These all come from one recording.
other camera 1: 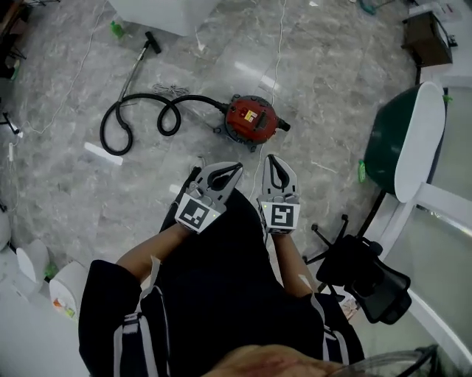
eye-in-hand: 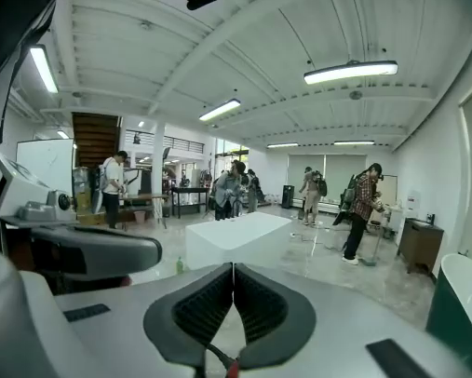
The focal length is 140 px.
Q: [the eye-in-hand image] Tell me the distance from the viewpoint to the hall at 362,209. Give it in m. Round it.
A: 1.6 meters
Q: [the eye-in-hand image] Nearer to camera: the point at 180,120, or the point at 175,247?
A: The point at 175,247
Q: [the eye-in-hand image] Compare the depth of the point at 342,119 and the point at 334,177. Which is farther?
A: The point at 334,177
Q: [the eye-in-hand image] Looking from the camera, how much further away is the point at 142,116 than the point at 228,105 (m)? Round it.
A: 0.5 meters
